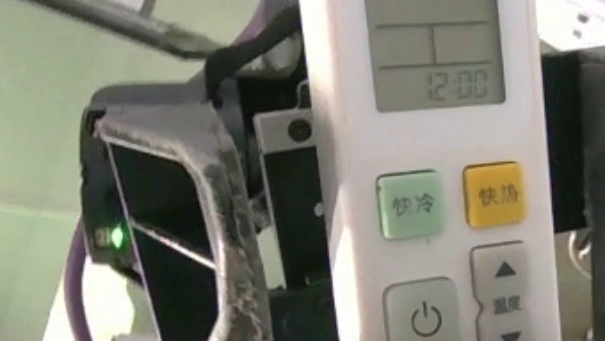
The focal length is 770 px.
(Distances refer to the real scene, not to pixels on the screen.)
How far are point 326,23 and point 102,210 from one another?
0.162 metres

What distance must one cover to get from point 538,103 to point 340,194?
35 mm

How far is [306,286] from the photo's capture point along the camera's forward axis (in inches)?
8.19

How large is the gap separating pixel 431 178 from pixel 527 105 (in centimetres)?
2.0

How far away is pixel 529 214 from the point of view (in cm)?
12.0

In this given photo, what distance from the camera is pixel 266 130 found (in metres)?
0.202

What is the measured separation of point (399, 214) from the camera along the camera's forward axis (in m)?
0.118

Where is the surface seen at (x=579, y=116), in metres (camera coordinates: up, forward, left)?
(0.015, 0.198, -0.074)

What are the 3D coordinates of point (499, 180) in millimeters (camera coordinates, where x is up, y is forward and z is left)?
(-1, 120, -31)

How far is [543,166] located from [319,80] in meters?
0.038

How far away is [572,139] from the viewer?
0.655 feet

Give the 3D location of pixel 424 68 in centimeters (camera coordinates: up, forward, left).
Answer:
(1.6, 12.0, -1.9)

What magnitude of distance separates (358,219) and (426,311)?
1.8cm

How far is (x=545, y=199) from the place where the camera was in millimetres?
120

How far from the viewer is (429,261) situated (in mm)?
119

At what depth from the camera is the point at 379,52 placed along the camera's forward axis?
12.0 centimetres

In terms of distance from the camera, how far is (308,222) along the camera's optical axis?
0.215m
